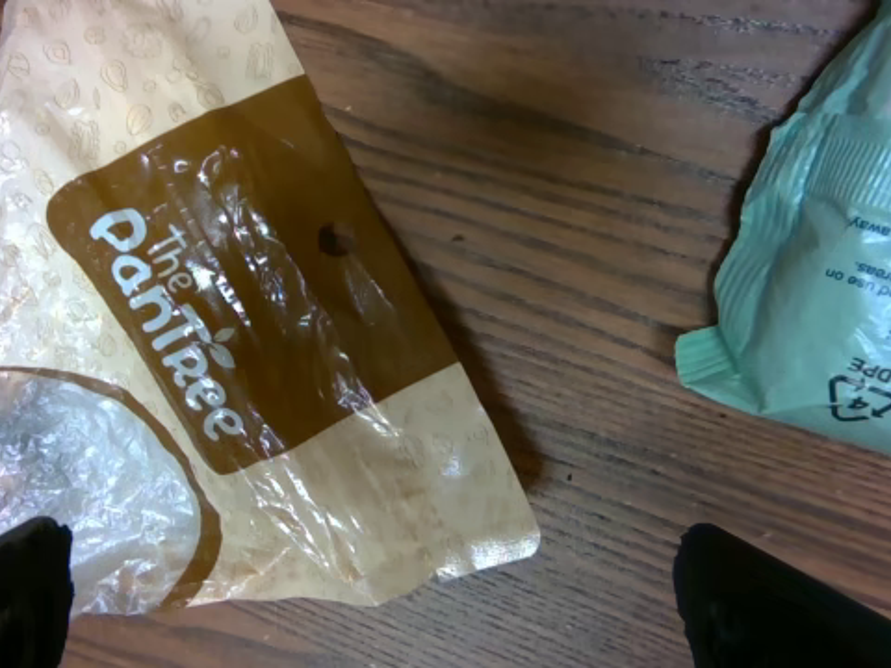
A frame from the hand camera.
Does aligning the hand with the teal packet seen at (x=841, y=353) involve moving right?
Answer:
yes
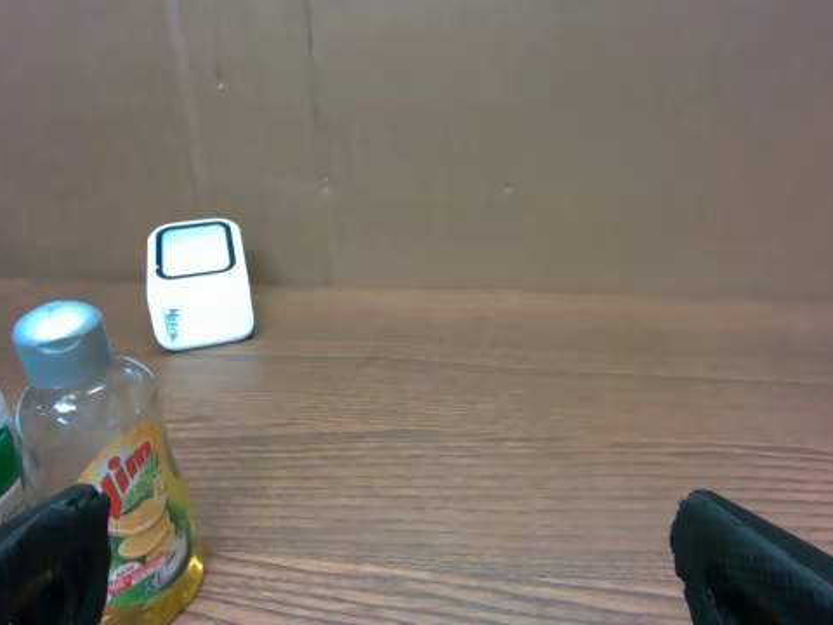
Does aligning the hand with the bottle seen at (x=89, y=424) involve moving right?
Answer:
no
